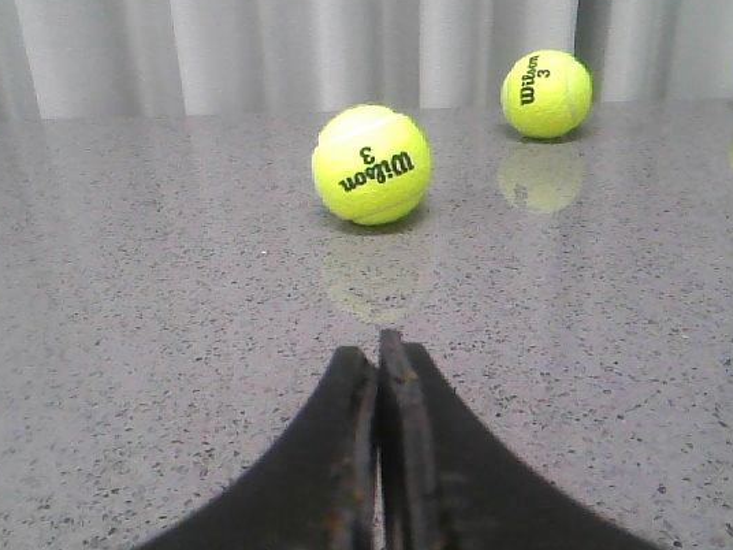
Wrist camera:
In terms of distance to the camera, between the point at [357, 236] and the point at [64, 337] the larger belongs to the point at [357, 236].
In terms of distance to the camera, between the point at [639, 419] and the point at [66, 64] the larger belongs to the point at [66, 64].
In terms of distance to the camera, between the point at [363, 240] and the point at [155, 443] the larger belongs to the point at [363, 240].
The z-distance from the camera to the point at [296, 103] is 25.9in.
